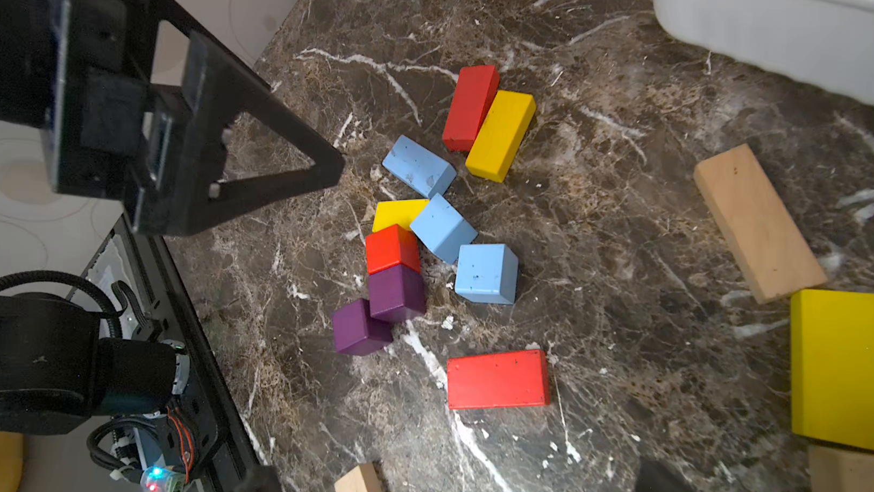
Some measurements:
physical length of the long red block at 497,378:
2.5 inches
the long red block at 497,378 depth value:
8.5 inches
